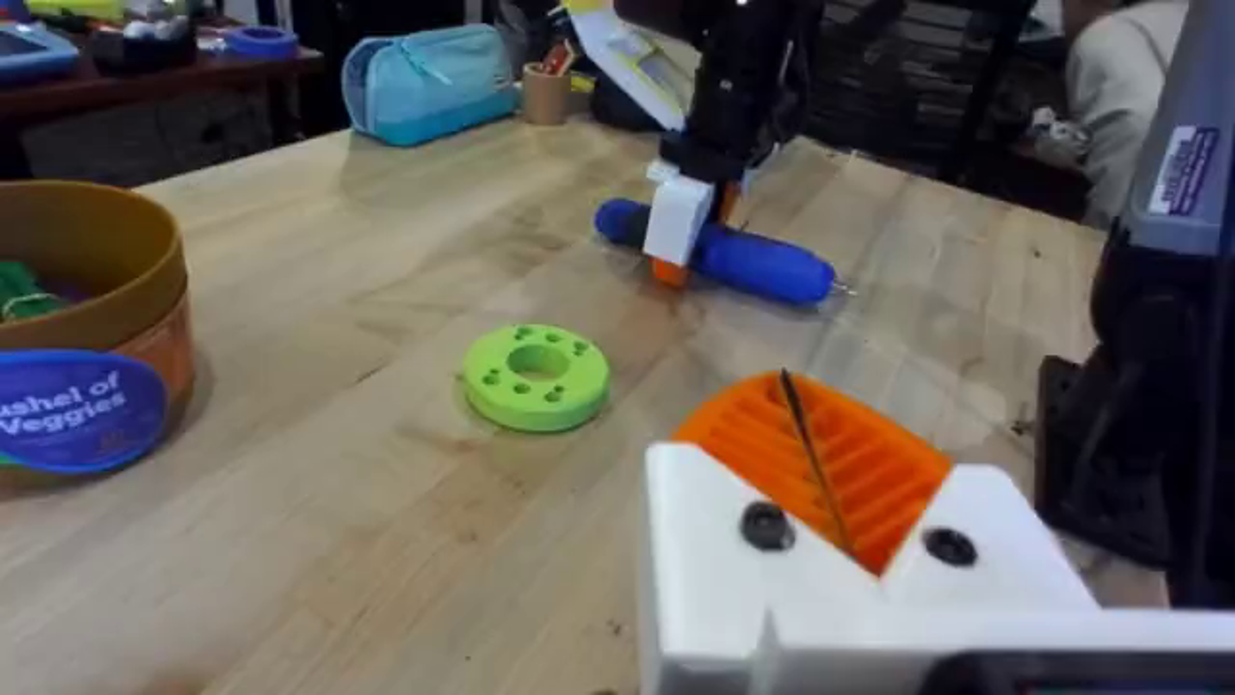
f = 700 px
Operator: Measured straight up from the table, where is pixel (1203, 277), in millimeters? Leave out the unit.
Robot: 152
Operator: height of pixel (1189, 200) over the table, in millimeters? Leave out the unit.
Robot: 185
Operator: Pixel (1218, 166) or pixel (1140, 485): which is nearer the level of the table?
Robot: pixel (1140, 485)
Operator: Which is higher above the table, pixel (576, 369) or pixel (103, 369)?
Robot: pixel (103, 369)
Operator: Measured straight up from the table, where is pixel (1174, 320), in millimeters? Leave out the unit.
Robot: 129
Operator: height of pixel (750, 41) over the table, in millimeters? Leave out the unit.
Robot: 194
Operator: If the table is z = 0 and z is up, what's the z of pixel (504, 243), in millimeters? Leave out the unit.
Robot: 0
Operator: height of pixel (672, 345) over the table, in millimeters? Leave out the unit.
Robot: 0
